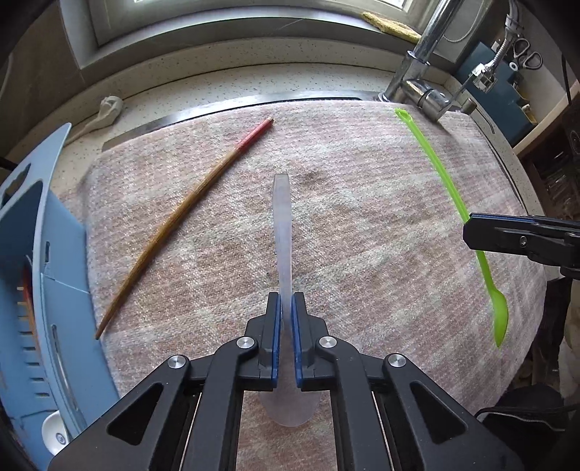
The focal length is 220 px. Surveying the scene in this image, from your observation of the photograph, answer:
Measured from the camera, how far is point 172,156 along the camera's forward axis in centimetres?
15.5

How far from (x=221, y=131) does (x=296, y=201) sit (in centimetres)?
9.0

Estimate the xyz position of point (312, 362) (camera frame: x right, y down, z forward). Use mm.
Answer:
(10, 45, 73)

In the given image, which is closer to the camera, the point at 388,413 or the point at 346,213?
the point at 388,413

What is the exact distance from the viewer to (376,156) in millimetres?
178

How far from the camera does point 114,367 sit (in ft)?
0.323

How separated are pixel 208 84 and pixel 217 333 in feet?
0.989

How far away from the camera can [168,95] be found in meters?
0.226

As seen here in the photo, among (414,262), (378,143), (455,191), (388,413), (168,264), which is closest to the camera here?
(388,413)

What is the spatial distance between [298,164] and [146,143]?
0.133 m

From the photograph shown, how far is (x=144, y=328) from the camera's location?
112mm

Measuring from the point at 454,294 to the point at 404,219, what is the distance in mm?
79

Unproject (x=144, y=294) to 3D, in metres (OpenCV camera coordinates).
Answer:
(-0.090, 0.034, 0.119)

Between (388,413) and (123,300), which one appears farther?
(123,300)

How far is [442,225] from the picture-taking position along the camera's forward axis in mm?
165

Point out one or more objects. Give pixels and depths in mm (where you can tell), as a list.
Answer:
- towel (363, 224): 155 mm
- clear spoon (283, 224)

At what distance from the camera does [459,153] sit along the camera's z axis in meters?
0.207

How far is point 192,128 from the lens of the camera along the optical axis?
6.46 inches
